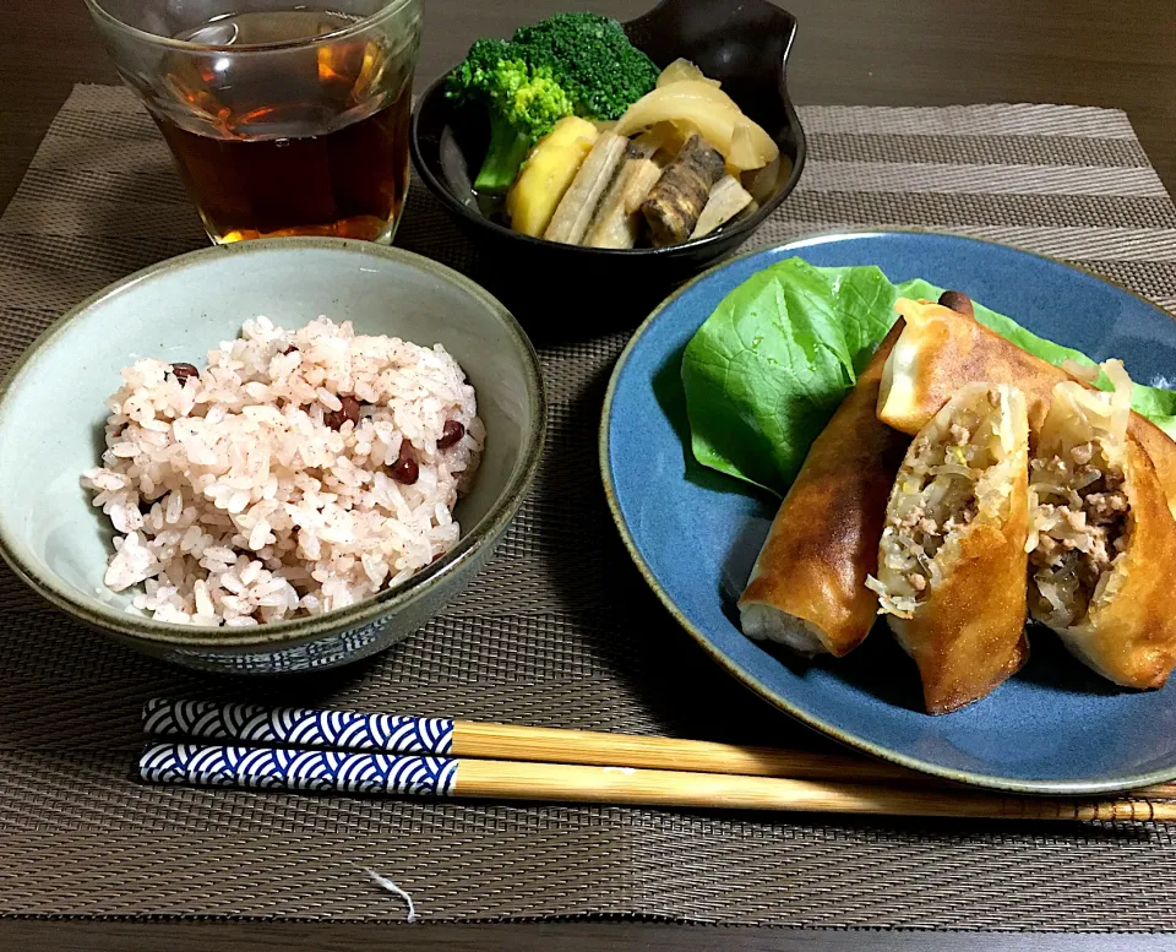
1. Tell me which of the blue wave pattern chopstick at (298, 771) and the broccoli floret at (549, 85) sits nearer to the lens.
the blue wave pattern chopstick
2. What's the distance from my viewpoint to the simmered potato at (549, 174)? Use mm. A rough figure will do.
approx. 358 mm
3. What's the depth to the spot at pixel (667, 178)? Use mm. A rough figure will do.
approx. 352 mm
4. Is the spring roll filling at (1078, 512) out past 200 mm from the camera? True or false?
true
5. Could you estimate how far the crispy browned wrapper at (834, 521) is from the camera? Use mm. A rough figure will do.
approx. 292 mm
6. Let me know the depth of the spot at pixel (353, 547). Use mm. A rough figure will do.
approx. 264 mm
7. checking depth order, the spot at pixel (586, 385) or the spot at pixel (338, 451) nearer the camera?
the spot at pixel (338, 451)
